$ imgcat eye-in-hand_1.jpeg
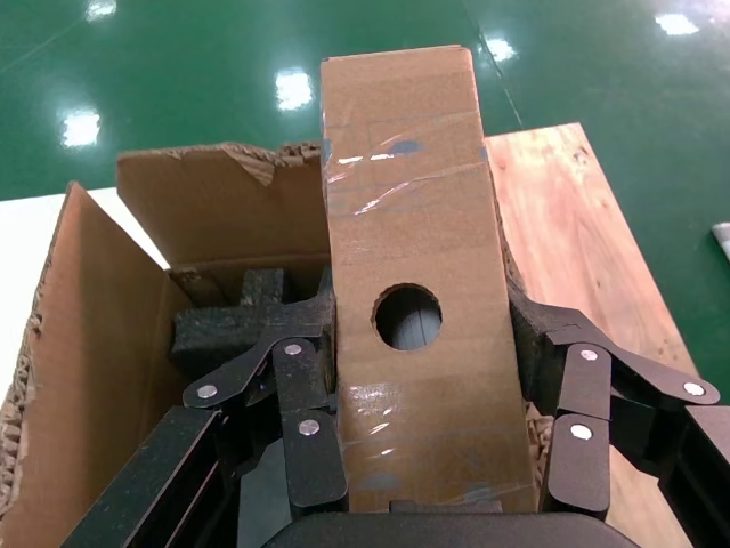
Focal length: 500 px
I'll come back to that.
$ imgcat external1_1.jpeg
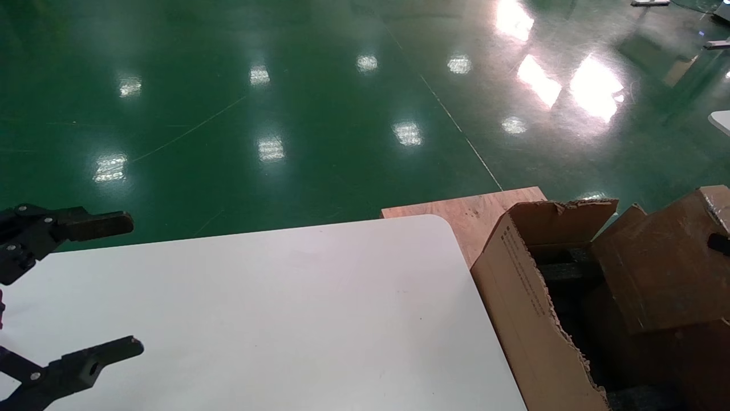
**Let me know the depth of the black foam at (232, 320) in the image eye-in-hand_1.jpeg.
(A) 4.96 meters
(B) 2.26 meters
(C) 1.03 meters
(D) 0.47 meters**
D

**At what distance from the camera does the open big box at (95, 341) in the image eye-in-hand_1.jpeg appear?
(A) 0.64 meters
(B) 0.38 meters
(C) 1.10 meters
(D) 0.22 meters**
B

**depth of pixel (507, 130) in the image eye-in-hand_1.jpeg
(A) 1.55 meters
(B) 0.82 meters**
A

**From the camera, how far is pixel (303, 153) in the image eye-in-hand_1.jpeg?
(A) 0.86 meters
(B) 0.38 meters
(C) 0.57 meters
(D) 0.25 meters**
B

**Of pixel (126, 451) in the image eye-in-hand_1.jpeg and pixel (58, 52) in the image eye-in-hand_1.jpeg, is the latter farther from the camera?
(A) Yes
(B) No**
A

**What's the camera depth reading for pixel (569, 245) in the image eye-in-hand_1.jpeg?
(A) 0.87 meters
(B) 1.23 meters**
B

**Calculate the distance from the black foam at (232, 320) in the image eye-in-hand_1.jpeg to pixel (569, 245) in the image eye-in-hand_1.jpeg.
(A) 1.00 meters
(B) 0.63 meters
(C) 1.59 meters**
A

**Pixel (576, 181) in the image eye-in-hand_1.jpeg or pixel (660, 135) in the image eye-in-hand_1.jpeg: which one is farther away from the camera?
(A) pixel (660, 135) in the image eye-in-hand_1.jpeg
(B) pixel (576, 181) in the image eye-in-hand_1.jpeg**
A

